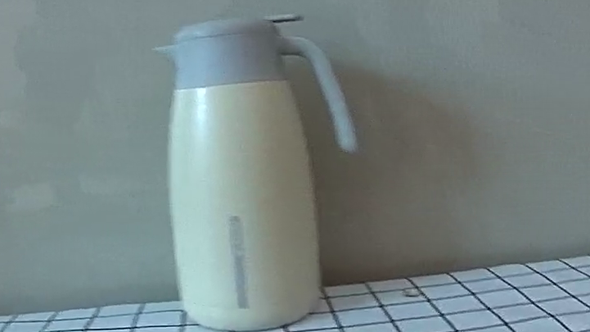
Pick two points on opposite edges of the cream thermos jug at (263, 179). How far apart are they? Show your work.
Real size ≈ 27.2 cm
Edge pixels: (251, 19), (274, 326)
Size in the image = √((274 − 251)² + (326 − 19)²) = 308 px
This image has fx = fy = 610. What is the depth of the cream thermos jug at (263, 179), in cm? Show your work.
Distance from the camera = focal length × real size / size in the image = 610 × 27.2 / 308 = 53.9 cm
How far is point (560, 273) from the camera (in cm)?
60.1
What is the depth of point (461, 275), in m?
0.635
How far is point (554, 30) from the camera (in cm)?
60.5
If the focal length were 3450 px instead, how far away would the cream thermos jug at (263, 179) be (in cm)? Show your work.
Distance from the camera = focal length × real size / size in the image = 3450 × 27.2 / 308 = 304.7 cm
